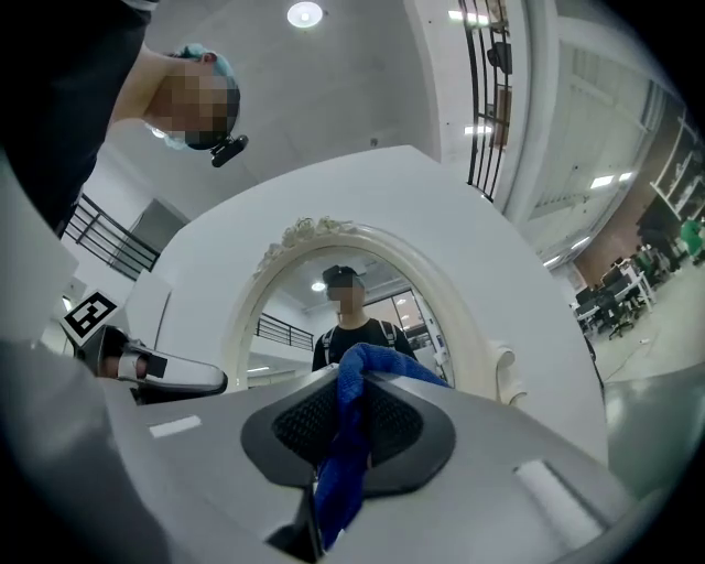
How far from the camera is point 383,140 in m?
3.346

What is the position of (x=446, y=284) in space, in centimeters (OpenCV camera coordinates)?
(16.0, 0.0, 25.7)

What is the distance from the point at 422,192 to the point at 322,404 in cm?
54.4

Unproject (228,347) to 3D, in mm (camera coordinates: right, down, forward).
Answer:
(-315, 162, 356)

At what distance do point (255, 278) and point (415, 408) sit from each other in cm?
47.4

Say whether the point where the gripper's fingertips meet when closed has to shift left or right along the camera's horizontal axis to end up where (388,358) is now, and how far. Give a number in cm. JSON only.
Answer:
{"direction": "right", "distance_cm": 3.1}

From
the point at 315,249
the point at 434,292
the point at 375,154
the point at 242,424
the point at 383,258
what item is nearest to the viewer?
the point at 242,424

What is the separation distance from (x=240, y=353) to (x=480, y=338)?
521 millimetres

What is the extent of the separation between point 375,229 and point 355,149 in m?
4.525

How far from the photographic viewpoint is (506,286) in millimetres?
241

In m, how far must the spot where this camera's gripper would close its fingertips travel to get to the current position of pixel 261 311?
0.420

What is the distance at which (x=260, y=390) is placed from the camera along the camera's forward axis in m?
0.068

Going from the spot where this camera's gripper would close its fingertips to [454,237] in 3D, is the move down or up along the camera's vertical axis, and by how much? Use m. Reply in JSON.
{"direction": "up", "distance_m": 0.157}

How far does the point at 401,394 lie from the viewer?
6.9 cm

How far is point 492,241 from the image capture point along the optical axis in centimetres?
29.3

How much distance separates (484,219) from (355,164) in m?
0.607

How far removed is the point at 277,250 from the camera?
43.0 centimetres

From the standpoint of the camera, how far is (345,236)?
0.378 m

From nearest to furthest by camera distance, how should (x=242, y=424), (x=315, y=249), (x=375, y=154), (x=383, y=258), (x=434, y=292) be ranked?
(x=242, y=424), (x=434, y=292), (x=383, y=258), (x=315, y=249), (x=375, y=154)

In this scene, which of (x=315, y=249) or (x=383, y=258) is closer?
(x=383, y=258)

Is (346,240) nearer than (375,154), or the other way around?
(346,240)

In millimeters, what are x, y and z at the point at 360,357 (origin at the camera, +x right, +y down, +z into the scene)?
(6, 47, 102)

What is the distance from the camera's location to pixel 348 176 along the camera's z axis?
2.038ft

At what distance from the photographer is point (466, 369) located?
7.69 inches

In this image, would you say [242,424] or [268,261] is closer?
[242,424]

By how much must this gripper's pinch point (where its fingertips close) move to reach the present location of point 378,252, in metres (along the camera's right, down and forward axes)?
(0.064, -0.120, 0.240)

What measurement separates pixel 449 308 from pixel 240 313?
0.478 meters
